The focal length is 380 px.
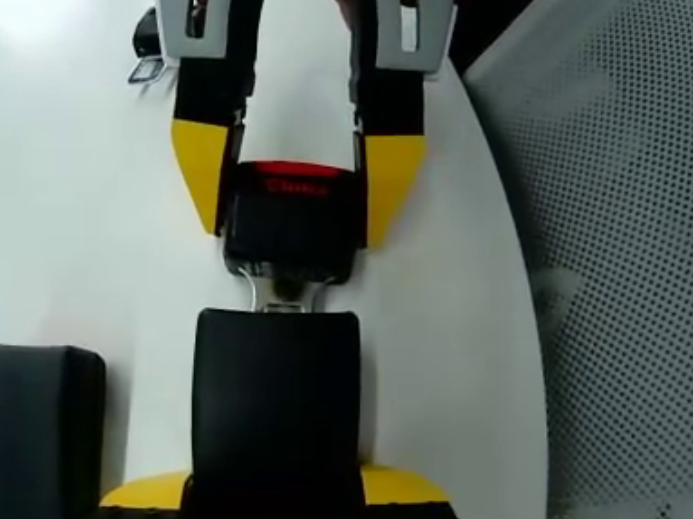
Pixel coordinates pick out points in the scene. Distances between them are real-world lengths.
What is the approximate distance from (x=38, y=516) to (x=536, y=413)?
190 mm

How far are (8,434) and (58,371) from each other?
3.2 cm

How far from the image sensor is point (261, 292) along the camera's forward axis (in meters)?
0.14

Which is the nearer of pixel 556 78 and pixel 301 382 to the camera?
pixel 301 382

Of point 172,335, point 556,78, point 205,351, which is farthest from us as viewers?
point 556,78

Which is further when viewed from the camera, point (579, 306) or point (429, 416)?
point (579, 306)

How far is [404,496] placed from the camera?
3.22 inches

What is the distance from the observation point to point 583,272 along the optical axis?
163mm

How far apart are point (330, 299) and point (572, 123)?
15.7 centimetres

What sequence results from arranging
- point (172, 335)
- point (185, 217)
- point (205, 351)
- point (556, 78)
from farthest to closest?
1. point (556, 78)
2. point (185, 217)
3. point (172, 335)
4. point (205, 351)

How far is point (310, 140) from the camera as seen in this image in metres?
0.18

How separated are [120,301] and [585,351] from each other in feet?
0.68

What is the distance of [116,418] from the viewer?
11.3 centimetres

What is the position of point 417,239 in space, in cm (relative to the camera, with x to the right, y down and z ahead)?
(3.1, -0.9, 16.4)

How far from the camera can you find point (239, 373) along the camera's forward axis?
0.10 m

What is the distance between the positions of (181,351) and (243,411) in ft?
0.16

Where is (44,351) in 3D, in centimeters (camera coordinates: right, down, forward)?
(-9.5, 2.9, 9.2)

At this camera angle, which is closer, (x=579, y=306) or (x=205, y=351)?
(x=205, y=351)

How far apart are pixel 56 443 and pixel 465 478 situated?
0.14m

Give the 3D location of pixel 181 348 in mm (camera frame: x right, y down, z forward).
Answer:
(-60, 33, 129)

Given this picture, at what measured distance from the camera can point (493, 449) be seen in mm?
129

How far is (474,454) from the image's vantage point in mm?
128

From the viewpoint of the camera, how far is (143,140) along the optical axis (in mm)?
170
